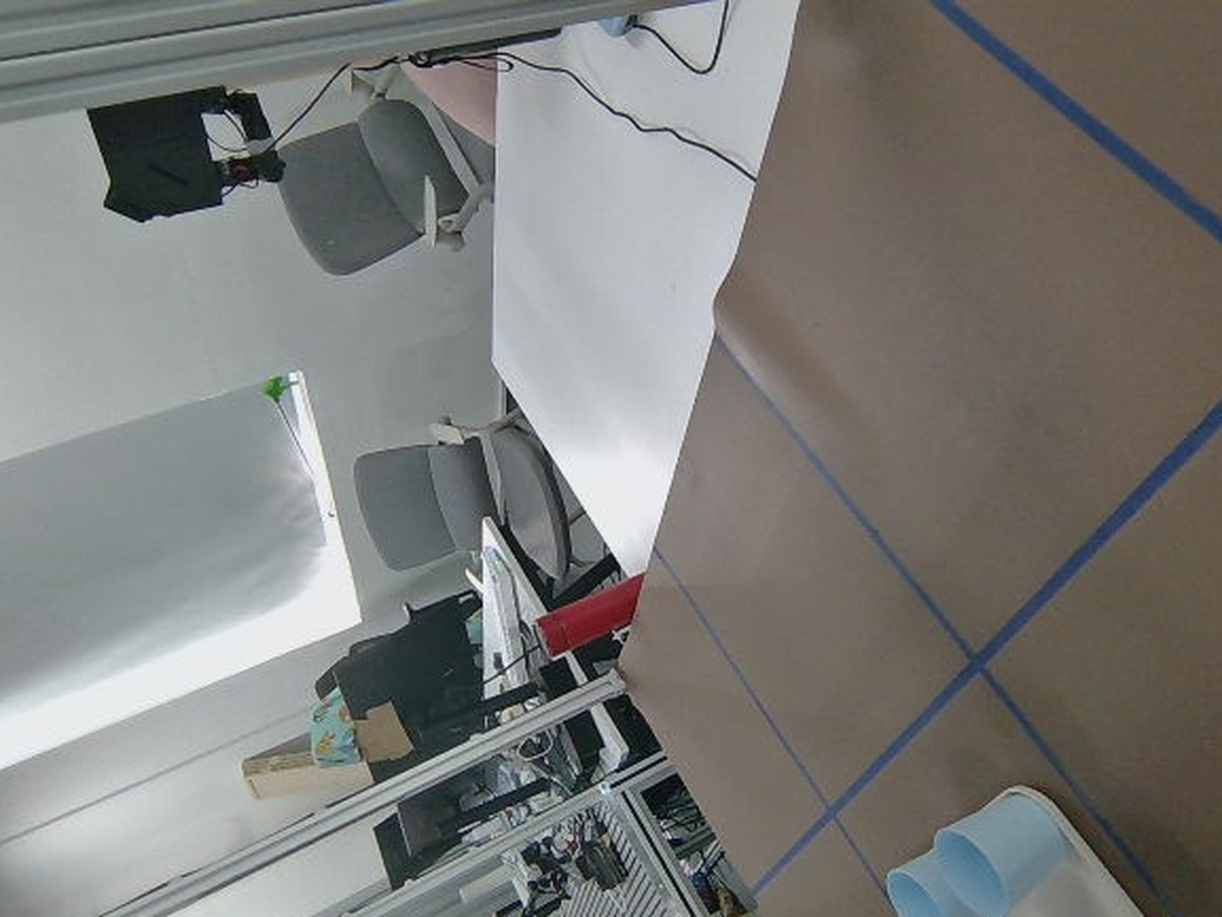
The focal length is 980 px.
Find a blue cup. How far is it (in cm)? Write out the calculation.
Location: (1004, 848)
Opposite edges: (955, 891), (1043, 808)
Apparent size = sqrt((1043 - 955)^2 + (891 - 808)^2) = 121 px
True size ≈ 9.8 cm
Depth = focal length * true size / apparent size = 980 * 9.8 / 121 = 79.4 cm
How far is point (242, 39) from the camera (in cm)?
48.3
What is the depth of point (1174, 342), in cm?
54.5
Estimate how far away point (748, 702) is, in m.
1.209
